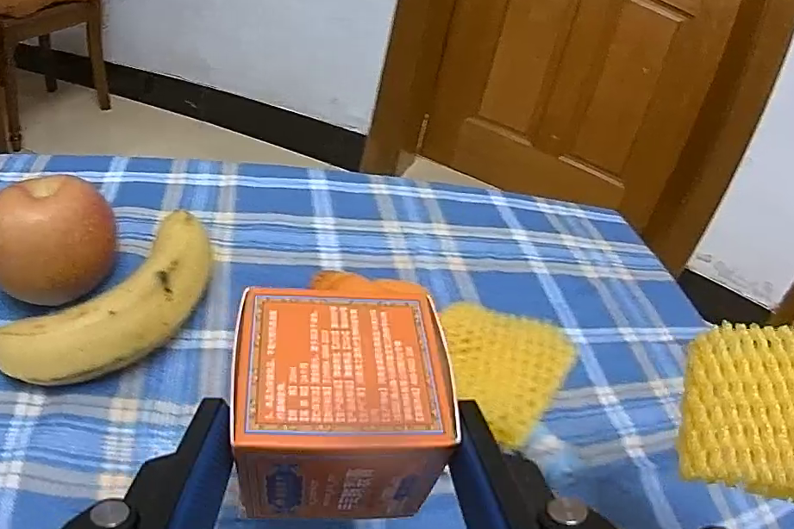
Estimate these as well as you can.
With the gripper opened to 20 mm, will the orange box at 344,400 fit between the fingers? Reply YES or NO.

NO

